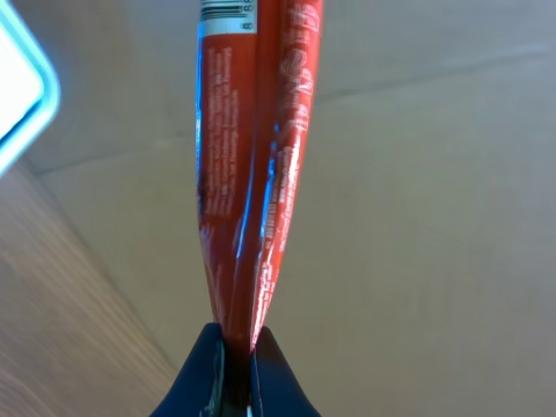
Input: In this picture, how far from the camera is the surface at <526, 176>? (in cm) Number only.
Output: 31.6
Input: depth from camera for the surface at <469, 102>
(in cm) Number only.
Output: 27.6
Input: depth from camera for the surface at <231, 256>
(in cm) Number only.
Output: 8.2
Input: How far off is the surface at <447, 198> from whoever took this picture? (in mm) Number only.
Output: 327
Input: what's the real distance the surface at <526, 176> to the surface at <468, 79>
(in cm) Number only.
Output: 10.5
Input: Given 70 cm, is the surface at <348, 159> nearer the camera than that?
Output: yes
